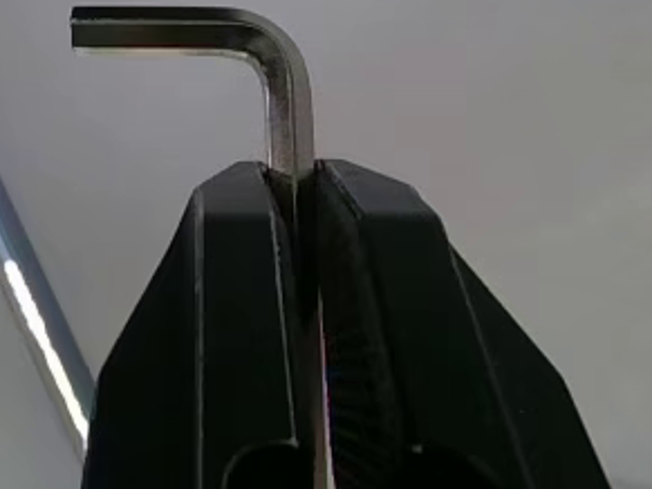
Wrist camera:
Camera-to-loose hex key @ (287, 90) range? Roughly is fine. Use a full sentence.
From where the picture was taken, the loose hex key @ (287, 90) is about 0.10 meters away.
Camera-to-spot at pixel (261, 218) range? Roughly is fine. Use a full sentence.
From where the picture was taken, the spot at pixel (261, 218) is about 0.08 meters away.
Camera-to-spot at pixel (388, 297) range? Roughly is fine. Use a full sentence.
From where the picture was taken, the spot at pixel (388, 297) is about 0.07 meters away.
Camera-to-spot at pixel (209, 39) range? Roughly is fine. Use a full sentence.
From where the picture was taken, the spot at pixel (209, 39) is about 0.10 meters away.
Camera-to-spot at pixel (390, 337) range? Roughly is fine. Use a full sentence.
From where the picture was taken, the spot at pixel (390, 337) is about 0.07 meters away.
